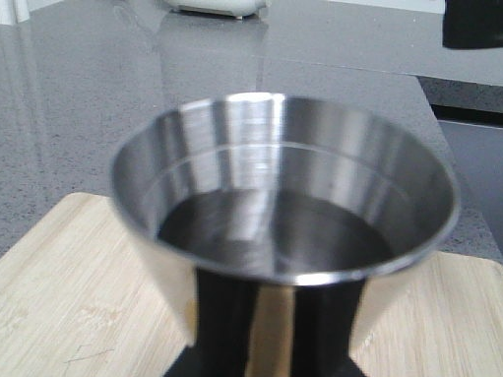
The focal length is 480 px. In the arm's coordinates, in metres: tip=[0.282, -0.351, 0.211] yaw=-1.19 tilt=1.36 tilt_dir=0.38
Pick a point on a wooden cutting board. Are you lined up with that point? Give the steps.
Wooden cutting board: pixel (63, 335)
Spot straight below the gripper: (262, 354)
Offset right in the picture ≈ -0.086 m
Offset up in the picture ≈ 0.076 m
Picture right, in the arm's axes = (cos(yaw), sin(yaw)) = (cos(-1.19), sin(-1.19)) = (0.372, -0.928)
Picture up, in the arm's axes = (-sin(yaw), cos(yaw)) = (0.928, 0.372)
Move = offset right * picture right + offset up * picture up = -0.086 * (0.372, -0.928) + 0.076 * (0.928, 0.372) = (0.039, 0.108) m
New position = tip + move = (0.282, -0.351) + (0.039, 0.108) = (0.321, -0.243) m
Length of the move = sqrt(0.039^2 + 0.108^2) = 0.115 m
Lined up (within 0.02 m)? 0.115 >= 0.02, so no
